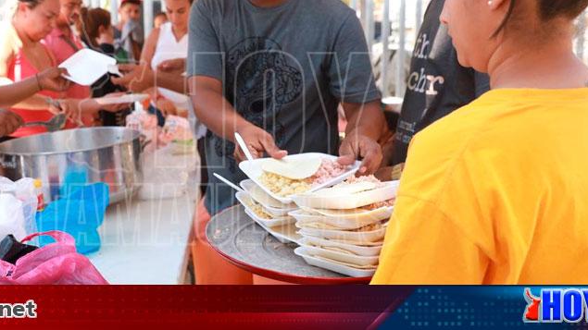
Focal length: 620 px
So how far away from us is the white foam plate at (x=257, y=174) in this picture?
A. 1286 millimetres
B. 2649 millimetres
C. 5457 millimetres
A
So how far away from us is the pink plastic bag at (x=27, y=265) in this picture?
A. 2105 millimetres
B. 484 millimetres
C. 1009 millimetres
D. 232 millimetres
C
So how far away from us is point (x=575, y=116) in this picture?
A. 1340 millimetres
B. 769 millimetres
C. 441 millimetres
B
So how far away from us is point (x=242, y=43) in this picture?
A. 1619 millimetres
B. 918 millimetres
A
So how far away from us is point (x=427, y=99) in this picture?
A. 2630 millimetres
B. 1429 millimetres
B
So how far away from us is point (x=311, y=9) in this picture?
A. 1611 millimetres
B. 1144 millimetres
A
